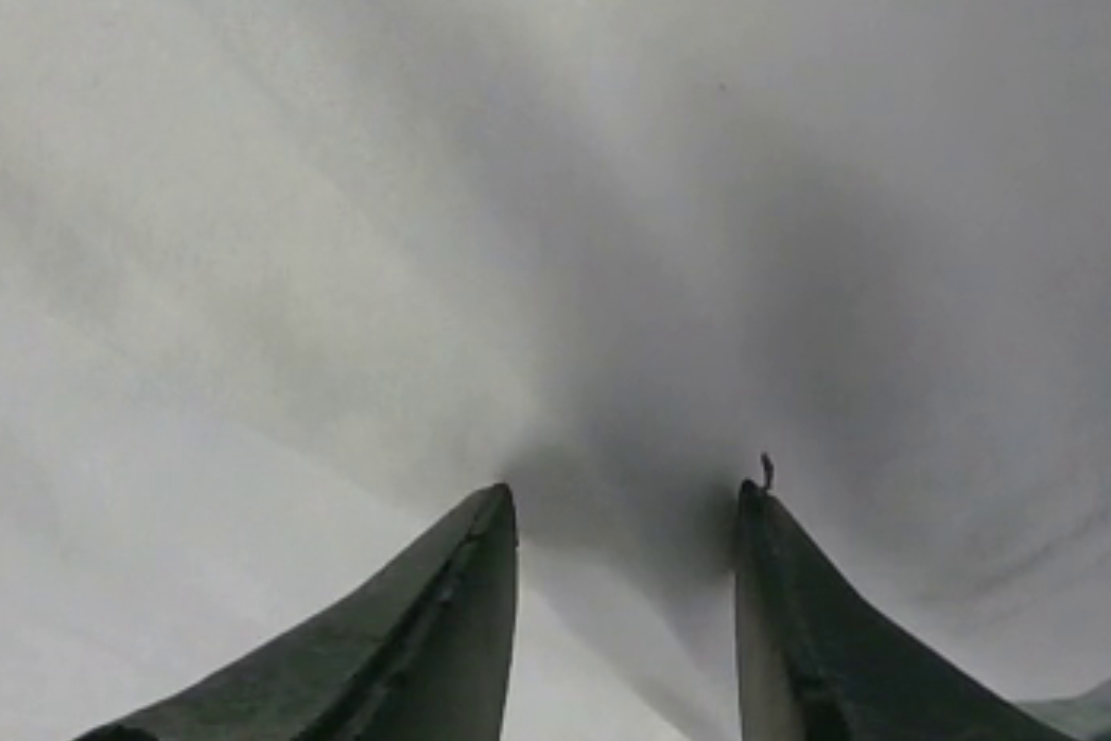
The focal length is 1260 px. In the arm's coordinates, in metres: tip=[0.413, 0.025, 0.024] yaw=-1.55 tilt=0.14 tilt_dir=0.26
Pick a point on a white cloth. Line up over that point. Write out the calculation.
White cloth: at (253, 81)
Where the gripper would land: (623, 479)
Gap right in the picture ≈ -0.034 m
Gap up in the picture ≈ 0.054 m
Picture right, in the arm's axes = (cos(yaw), sin(yaw)) = (cos(-1.55), sin(-1.55)) = (0.021, -1.000)
Picture up, in the arm's axes = (-sin(yaw), cos(yaw)) = (1.000, 0.021)
Move = gap right × picture right + gap up × picture up = -0.034 × (0.021, -1.000) + 0.054 × (1.000, 0.021) = (0.053, 0.035) m
Target = tip + move = (0.413, 0.025) + (0.053, 0.035) = (0.466, 0.060) m
Length of the move = √(0.053² + 0.035²) = 0.064 m
Lined up before the move (within 0.02 m)? 0.064 ≥ 0.02, so no
